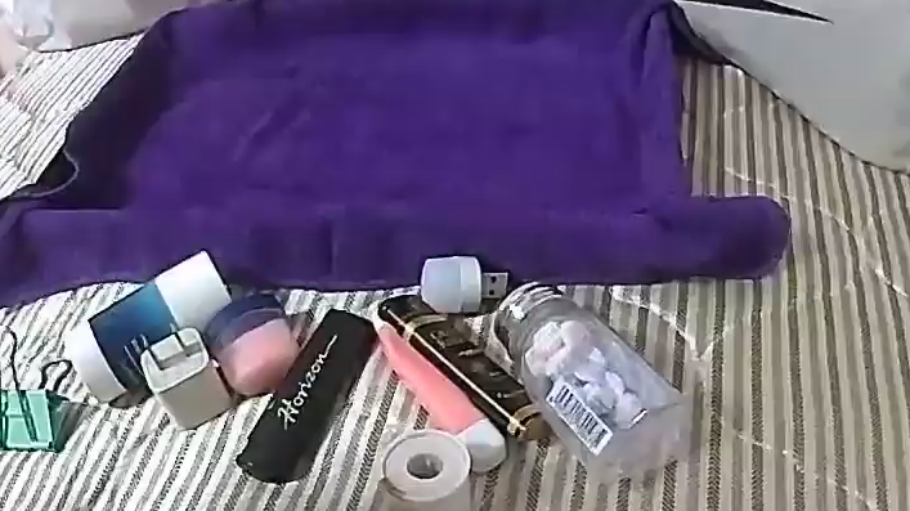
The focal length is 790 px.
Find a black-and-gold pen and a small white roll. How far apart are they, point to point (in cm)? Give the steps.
Black-and-gold pen: pixel (465, 368), depth ≈ 29.2 cm
Small white roll: pixel (430, 474), depth ≈ 25.9 cm
Offset across the image ≈ 3.5 cm
Depth offset = 29.2 − 25.9 = 3.3 cm
Straight-line distance = √(offset across the image² + depth offset²) = √(3.5² + 3.3²) = 4.8 cm
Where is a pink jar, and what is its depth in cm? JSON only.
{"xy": [251, 340], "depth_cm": 30.2}
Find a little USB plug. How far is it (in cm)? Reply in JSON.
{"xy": [457, 281], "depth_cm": 31.8}
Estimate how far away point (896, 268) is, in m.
0.344
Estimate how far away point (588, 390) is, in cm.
26.8
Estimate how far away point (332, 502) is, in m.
0.274
